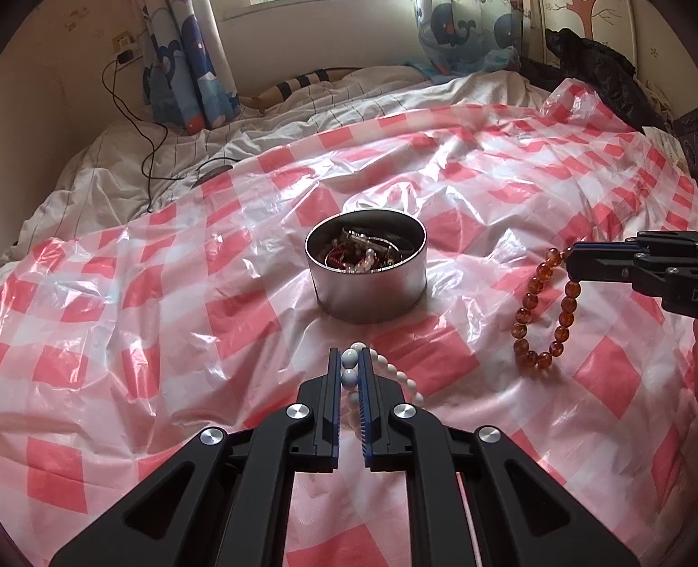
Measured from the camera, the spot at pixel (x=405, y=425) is 7.4 centimeters away.
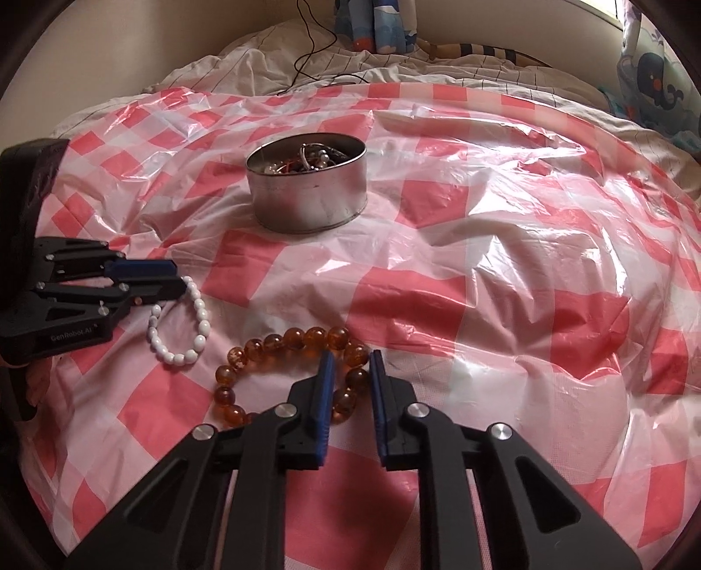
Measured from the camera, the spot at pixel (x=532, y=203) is 17.8 centimeters away.
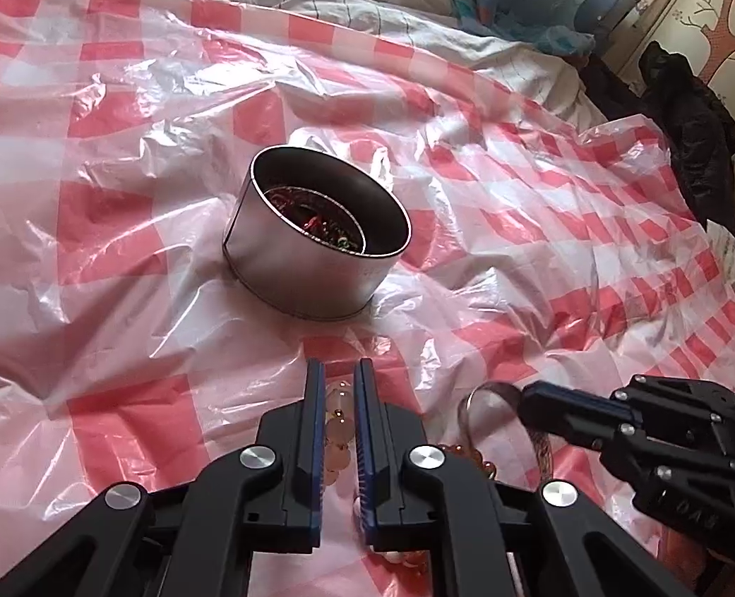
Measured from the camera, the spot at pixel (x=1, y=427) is 12.0 centimeters away.
